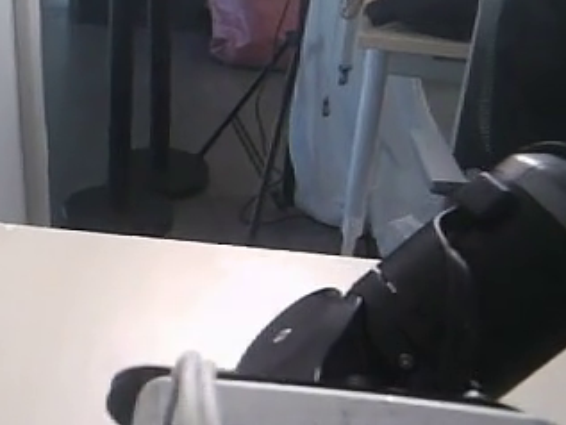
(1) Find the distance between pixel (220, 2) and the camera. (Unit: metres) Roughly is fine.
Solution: 3.5
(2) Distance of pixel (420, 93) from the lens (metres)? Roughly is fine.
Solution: 2.0
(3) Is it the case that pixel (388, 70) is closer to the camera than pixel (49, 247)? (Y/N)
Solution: N.
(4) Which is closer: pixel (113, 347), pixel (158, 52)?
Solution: pixel (113, 347)
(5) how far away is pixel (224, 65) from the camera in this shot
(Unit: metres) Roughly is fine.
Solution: 3.6
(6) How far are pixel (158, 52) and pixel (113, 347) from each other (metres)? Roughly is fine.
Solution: 1.8
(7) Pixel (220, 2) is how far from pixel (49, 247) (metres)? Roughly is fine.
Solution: 2.8
